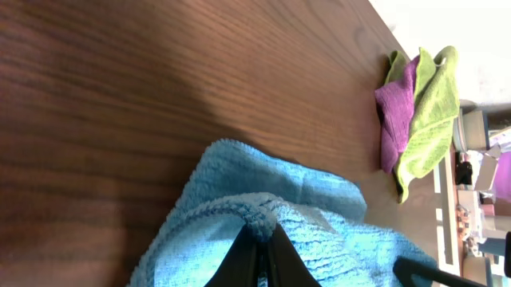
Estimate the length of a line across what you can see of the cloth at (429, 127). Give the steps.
Physical span ≈ 23.8 cm
Endpoints: (419, 177), (446, 47)
Span in pixels = √((446 − 419)² + (177 − 47)²) = 133 px
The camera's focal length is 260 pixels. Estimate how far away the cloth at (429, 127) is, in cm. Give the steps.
Distance = focal length × physical span / span in pixels = 260 × 23.8 / 133 = 46.5 cm
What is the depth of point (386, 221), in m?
0.415
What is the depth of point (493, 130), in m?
1.124
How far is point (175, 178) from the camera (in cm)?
15.0
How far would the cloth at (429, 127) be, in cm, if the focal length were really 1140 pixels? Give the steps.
Distance = focal length × physical span / span in pixels = 1140 × 23.8 / 133 = 204.0 cm
